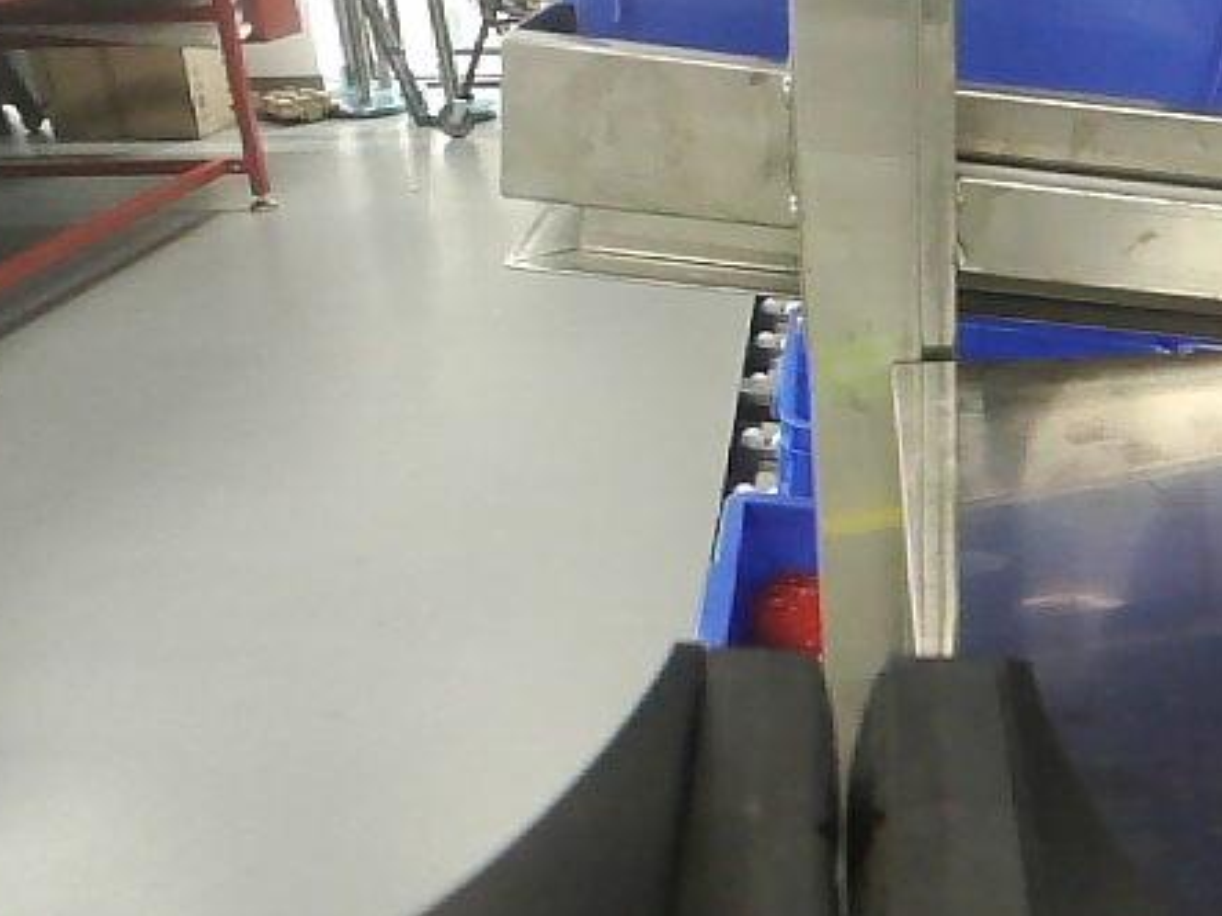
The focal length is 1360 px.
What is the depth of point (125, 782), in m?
1.372
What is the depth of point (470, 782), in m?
1.353
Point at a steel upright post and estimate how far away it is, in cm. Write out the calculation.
Location: (867, 260)
Edge pixels: (806, 303), (952, 297)
Size in pixels = √((952 - 806)² + (303 - 297)²) = 146 px
Actual size ≈ 6.0 cm
Depth = focal length · actual size / size in pixels = 1360 · 6.0 / 146 = 55.9 cm
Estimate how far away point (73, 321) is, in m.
2.730
